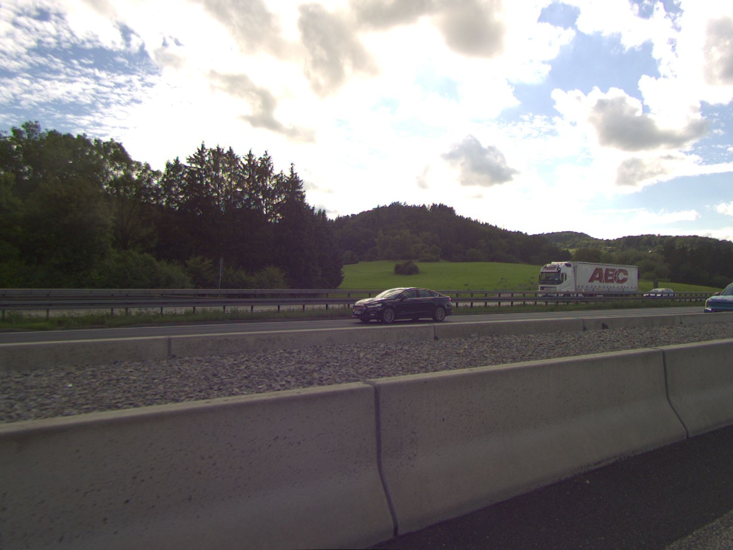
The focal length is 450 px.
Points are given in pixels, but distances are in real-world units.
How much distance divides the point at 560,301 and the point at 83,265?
34.8 metres

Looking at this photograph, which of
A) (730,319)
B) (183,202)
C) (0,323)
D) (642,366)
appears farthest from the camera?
(183,202)

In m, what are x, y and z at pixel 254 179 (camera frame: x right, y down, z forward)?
(-15.31, -12.41, 60.54)

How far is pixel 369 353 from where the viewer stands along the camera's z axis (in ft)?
15.7

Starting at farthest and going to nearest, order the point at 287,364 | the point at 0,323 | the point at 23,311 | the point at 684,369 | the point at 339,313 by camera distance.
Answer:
the point at 339,313, the point at 23,311, the point at 0,323, the point at 684,369, the point at 287,364

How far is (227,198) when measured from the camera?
6029cm

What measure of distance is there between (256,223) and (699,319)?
59.0m

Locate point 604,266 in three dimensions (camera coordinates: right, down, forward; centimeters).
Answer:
(2634, -93, 5125)

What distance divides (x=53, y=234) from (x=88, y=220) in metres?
2.45

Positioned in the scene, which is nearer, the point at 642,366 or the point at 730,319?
the point at 642,366

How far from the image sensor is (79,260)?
101 feet

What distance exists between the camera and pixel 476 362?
4668 mm

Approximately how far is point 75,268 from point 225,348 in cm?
3268

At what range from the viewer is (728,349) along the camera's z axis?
18.3 ft

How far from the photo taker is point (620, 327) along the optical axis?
7926 millimetres

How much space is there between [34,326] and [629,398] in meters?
17.7

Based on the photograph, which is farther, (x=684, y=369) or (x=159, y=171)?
(x=159, y=171)

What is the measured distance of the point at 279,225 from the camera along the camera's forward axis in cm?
6140

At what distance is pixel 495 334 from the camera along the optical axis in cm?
664

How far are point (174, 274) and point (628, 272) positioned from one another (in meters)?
50.1

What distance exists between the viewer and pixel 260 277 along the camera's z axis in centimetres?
5035

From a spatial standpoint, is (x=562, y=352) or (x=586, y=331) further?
(x=586, y=331)

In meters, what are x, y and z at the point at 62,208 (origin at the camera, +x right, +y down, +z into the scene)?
(-21.19, -4.47, 30.50)
